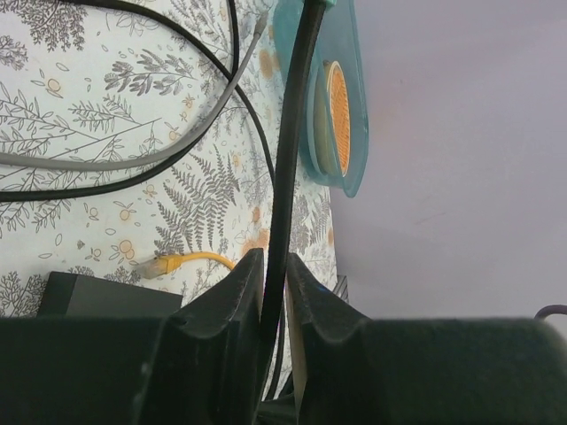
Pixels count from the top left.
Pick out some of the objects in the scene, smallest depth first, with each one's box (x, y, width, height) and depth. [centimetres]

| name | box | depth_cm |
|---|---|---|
| black box | [37, 272, 146, 46] | 19.8 |
| yellow ethernet cable | [137, 251, 98, 28] | 27.5 |
| orange round object | [325, 61, 26, 114] | 64.2 |
| teal plastic container | [273, 0, 96, 197] | 65.5 |

